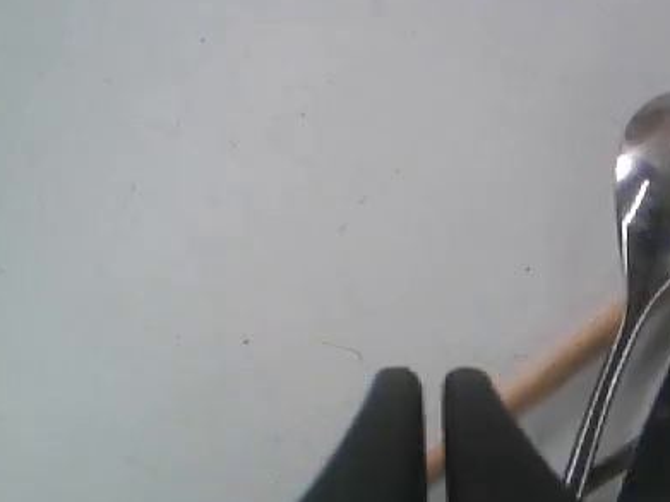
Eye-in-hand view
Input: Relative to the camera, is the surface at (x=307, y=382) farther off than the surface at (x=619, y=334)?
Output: Yes.
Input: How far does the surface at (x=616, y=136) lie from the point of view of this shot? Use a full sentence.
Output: In camera coordinates, the surface at (x=616, y=136) has a depth of 20.9 cm.
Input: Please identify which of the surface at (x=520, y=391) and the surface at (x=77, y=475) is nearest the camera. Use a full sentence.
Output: Weighing the surface at (x=520, y=391) against the surface at (x=77, y=475) for camera distance, the nearer is the surface at (x=520, y=391).
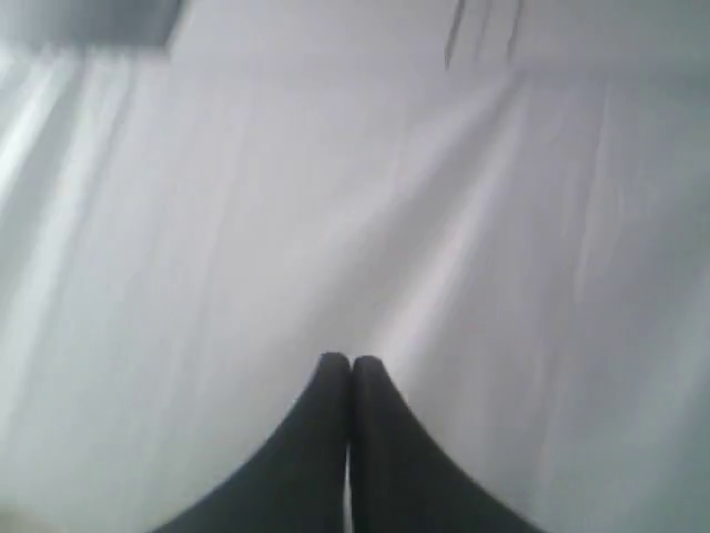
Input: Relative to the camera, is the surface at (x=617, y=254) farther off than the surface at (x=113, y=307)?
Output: No.
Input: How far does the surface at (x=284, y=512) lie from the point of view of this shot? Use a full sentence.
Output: In camera coordinates, the surface at (x=284, y=512) has a depth of 6.2 cm.
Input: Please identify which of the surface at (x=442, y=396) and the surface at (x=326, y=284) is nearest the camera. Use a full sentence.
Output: Weighing the surface at (x=442, y=396) against the surface at (x=326, y=284) for camera distance, the nearer is the surface at (x=442, y=396).
